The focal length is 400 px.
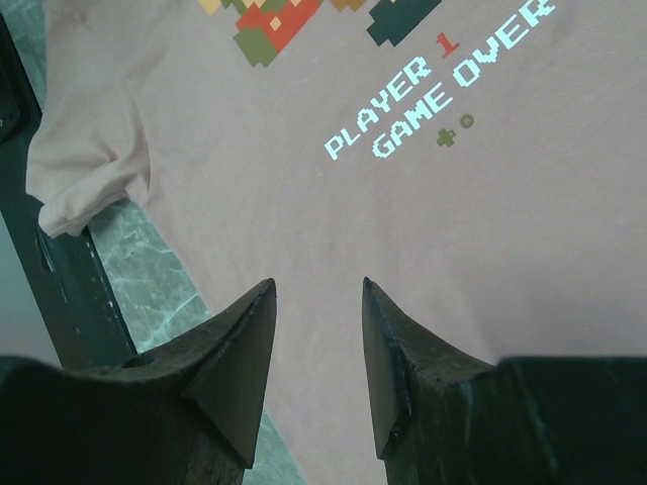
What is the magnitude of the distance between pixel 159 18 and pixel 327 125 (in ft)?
0.57

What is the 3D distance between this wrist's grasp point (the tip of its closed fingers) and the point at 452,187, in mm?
120

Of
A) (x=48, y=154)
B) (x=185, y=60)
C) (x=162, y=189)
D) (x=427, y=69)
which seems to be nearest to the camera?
(x=427, y=69)

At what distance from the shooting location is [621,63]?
18.7 cm

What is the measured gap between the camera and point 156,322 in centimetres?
35.9

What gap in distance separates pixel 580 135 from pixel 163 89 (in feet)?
0.97

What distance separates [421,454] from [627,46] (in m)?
0.22

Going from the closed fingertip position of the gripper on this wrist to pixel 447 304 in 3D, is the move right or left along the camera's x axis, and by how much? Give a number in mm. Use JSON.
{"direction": "right", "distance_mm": 75}

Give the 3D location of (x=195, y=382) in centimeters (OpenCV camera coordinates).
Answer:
(-2.3, 2.4, 6.6)

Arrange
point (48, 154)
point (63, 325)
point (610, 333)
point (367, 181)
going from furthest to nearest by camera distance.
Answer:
point (63, 325) → point (48, 154) → point (367, 181) → point (610, 333)

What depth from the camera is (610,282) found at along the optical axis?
19.9 cm

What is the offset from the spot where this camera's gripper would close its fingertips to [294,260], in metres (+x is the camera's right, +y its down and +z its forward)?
(-0.021, -0.005, 0.133)

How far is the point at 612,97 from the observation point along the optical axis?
190 mm

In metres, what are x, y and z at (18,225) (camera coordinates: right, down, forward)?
(-0.344, -0.016, 0.432)

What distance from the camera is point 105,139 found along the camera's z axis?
35.4 centimetres

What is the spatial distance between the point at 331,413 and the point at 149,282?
0.20m

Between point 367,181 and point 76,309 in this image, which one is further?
point 76,309

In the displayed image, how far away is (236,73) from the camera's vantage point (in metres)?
0.29

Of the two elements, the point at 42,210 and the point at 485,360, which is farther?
the point at 42,210

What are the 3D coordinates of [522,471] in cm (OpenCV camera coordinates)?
(1.5, 1.9, 3.2)

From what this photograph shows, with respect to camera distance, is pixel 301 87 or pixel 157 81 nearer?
pixel 301 87

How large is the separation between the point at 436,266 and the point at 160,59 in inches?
10.55

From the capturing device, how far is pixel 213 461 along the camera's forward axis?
7.6cm

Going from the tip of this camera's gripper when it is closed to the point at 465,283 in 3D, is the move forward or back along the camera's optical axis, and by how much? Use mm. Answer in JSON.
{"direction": "forward", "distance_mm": 83}

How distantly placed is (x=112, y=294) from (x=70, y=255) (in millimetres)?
69

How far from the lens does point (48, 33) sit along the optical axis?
0.37m

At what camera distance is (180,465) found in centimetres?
6.6
